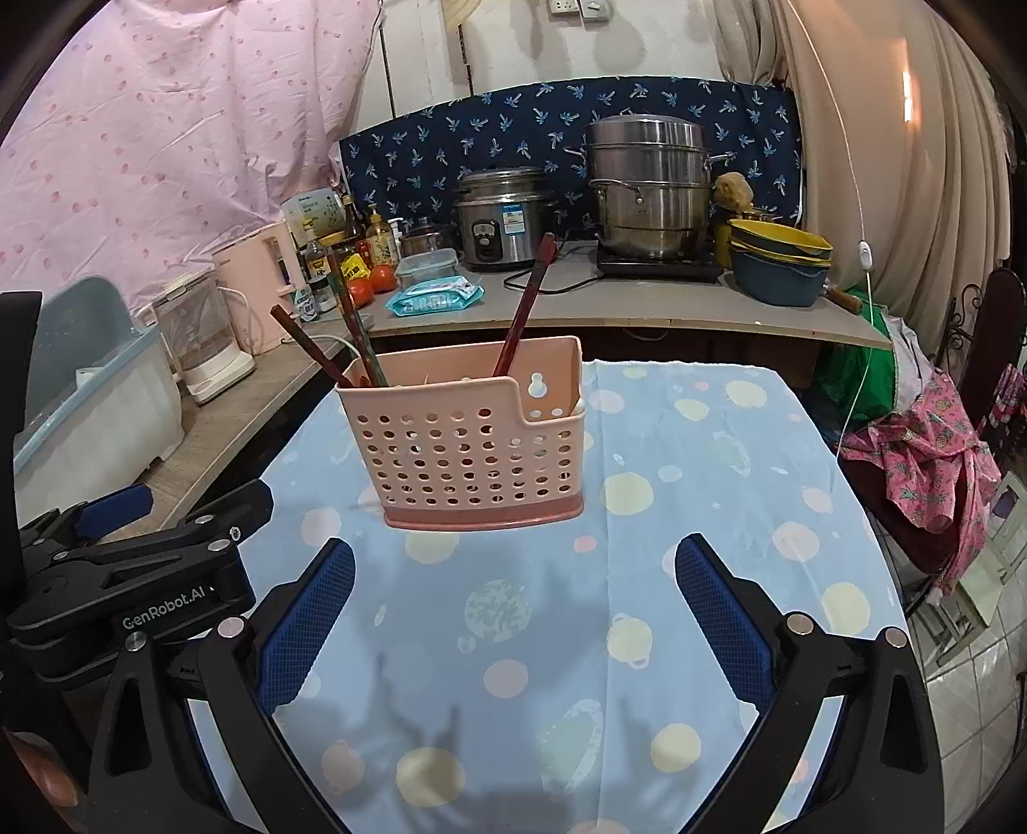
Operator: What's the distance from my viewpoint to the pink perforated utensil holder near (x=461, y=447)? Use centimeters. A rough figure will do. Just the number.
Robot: 30
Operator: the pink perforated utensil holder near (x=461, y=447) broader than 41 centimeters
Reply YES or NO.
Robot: NO
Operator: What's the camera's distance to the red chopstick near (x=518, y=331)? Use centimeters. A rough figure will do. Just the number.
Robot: 29
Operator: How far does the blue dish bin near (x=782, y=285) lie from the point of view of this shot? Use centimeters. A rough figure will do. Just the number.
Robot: 60
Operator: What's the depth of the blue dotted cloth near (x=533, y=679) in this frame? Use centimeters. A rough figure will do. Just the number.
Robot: 23
